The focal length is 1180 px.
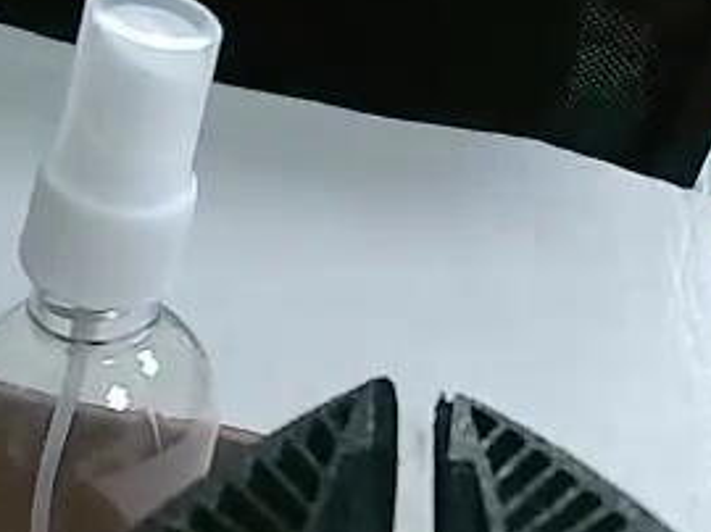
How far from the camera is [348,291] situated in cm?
38.7

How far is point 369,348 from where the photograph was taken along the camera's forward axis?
1.202 feet

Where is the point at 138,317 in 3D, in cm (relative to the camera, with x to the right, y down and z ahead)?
(-3.4, 0.8, 19.1)

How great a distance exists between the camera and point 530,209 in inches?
17.80

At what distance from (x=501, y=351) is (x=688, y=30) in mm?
269

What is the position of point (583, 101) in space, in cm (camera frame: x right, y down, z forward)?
(12.0, -8.7, 61.8)

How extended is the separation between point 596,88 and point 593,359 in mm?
264

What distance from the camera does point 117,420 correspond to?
0.649ft

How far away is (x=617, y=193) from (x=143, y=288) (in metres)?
0.323

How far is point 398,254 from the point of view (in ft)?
1.346

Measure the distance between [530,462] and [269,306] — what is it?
25.2 centimetres

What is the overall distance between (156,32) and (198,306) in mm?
209

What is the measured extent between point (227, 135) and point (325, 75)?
19.2 centimetres

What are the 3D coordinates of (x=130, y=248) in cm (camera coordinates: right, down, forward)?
(-3.3, -0.3, 17.8)

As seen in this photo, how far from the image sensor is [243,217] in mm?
410

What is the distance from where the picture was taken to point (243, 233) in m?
0.402

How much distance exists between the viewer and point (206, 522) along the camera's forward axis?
4.58 inches

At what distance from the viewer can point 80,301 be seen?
18.4cm
